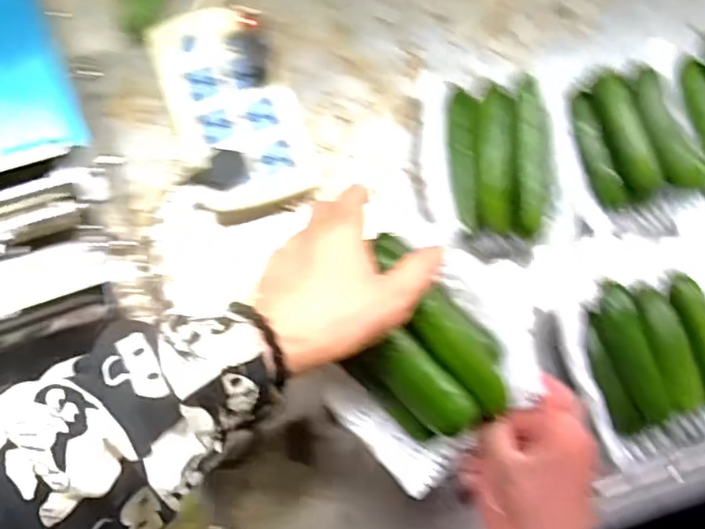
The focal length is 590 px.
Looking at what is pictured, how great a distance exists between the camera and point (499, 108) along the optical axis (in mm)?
508

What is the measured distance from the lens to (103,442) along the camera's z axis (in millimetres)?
253

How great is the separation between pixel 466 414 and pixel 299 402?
0.549ft

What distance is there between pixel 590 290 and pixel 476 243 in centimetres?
11.5

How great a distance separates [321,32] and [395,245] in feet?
0.93

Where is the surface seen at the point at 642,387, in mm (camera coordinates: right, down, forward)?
(232, 98, 482)

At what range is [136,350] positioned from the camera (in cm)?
28.9

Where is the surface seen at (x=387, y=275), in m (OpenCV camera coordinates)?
(0.020, 0.006, 0.341)

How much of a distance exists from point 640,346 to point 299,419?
0.919 ft

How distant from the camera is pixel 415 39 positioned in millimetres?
572

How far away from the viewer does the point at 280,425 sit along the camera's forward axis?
1.574 feet

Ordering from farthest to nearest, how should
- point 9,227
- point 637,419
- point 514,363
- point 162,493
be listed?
point 514,363, point 637,419, point 9,227, point 162,493

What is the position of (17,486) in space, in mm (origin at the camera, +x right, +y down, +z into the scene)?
(-134, 88, 232)

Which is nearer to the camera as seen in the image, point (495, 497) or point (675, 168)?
point (495, 497)

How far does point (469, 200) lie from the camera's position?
521mm

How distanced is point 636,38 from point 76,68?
51.9 cm

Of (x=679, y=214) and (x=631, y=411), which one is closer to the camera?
(x=631, y=411)

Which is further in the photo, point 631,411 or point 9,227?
point 631,411

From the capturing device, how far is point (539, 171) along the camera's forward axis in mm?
514

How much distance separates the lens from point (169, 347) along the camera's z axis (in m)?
0.28

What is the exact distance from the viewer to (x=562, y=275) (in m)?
0.55

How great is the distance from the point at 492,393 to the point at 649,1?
47.1cm

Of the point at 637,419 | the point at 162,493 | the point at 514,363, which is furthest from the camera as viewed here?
the point at 514,363
